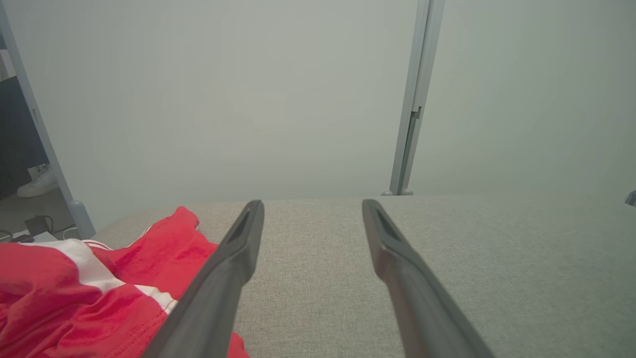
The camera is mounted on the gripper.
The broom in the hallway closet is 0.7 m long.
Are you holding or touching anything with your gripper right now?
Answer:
No, my gripper's jaws are open with nothing between them.
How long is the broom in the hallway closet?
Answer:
It's 0.7 m long.
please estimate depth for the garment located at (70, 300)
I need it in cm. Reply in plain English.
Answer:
The garment located at (70, 300) sits about 16.6 centimetres away.
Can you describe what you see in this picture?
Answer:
A red and white piece of fabric lies at the left on a grey textured surface, with pale panels behind it, a metal post between them, and my two open gripper fingers in front.
